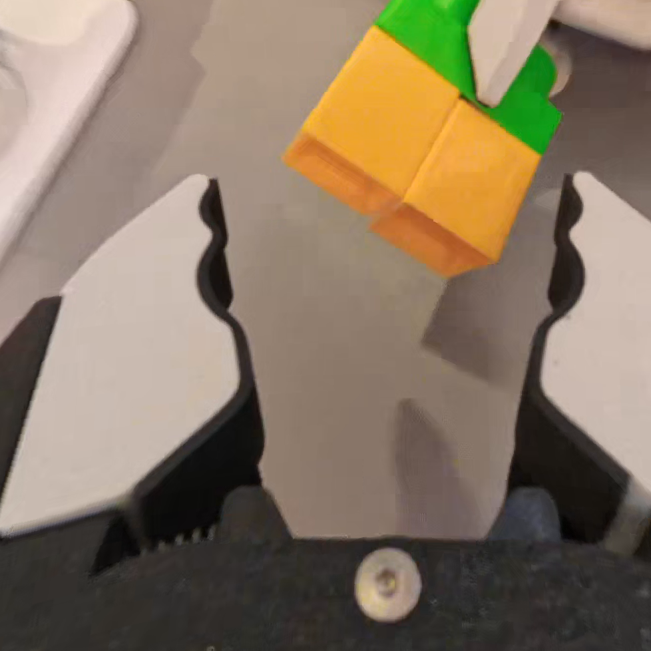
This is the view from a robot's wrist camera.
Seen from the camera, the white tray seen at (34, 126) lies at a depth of 13.4 inches.
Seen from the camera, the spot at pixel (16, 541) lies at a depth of 2.6 inches.
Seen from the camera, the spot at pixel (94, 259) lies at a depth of 4.0 inches.
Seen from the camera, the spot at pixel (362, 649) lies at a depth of 2.0 inches.
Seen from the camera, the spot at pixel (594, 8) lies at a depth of 5.1 inches.
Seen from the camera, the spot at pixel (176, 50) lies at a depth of 12.7 inches.
